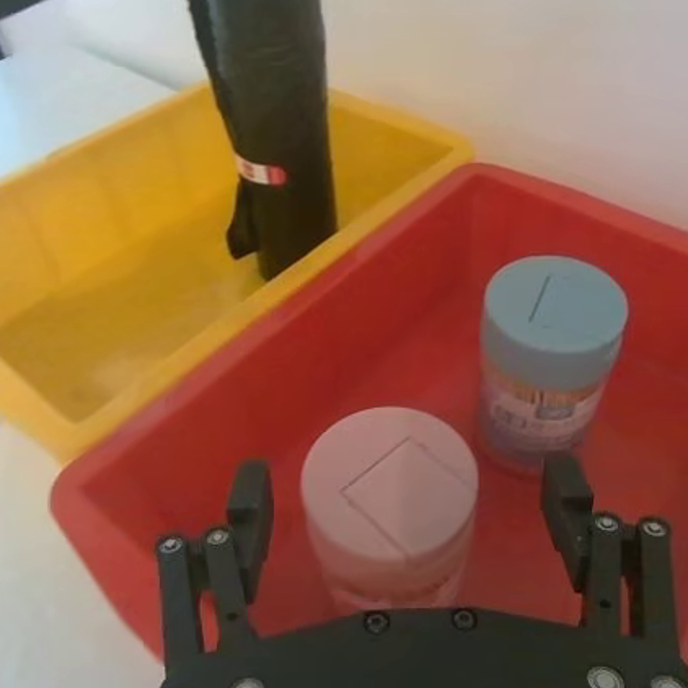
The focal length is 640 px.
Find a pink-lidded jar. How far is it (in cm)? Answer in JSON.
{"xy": [390, 502], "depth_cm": 17.0}
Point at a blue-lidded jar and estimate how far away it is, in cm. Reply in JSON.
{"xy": [556, 356], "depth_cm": 20.8}
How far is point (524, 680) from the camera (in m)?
0.10
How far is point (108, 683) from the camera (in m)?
0.22
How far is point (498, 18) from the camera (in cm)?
30.8
